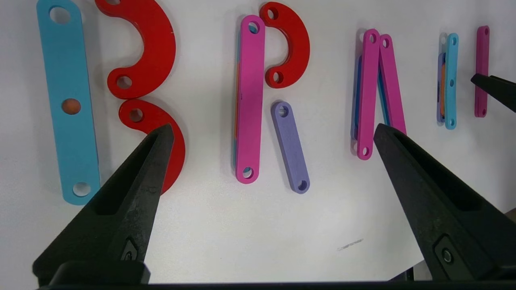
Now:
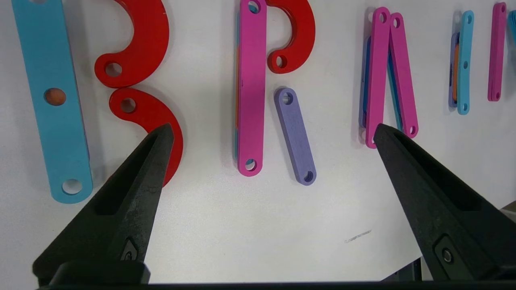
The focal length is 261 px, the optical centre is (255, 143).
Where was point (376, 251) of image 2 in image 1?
[368, 260]
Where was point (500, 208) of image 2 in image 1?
hidden
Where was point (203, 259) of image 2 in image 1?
[201, 262]
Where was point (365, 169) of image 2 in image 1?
[356, 179]
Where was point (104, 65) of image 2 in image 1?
[115, 78]
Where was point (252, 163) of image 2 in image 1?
[249, 171]
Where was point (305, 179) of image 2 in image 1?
[299, 187]
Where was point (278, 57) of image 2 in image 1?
[275, 73]
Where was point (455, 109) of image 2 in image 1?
[443, 124]
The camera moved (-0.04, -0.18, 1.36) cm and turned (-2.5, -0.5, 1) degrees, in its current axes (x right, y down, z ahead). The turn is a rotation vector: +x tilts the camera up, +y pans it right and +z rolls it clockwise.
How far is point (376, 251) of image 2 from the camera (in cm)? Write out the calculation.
Same point in image 1: (368, 260)
Lens distortion: small
Without the rotation = (368, 260) rotated by (2.5, 0.5, -1) degrees = (371, 245)
Parallax in y = 245 - 251 = -6 px, too small to triangulate
Depth: about 29.4 cm
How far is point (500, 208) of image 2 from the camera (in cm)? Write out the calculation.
Same point in image 1: hidden, so can't triangulate
Depth: about 42.1 cm
